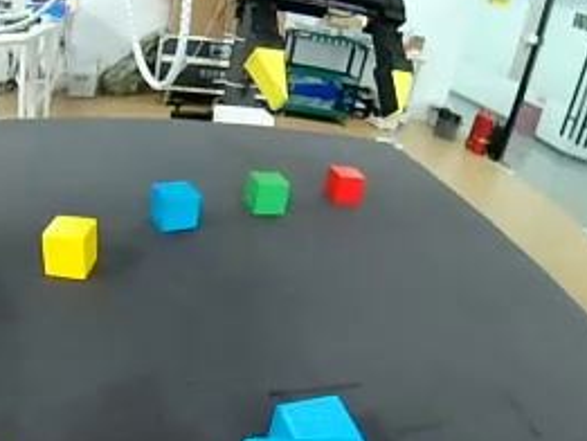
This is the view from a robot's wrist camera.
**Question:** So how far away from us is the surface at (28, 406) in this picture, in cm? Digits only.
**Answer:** 19.3

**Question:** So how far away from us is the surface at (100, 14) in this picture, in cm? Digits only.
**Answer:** 354.7

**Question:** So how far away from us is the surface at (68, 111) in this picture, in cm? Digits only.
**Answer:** 320.4

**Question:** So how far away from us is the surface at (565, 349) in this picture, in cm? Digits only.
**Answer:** 33.1

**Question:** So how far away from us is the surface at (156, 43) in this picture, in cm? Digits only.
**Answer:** 377.9

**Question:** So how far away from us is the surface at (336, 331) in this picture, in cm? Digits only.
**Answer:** 29.6

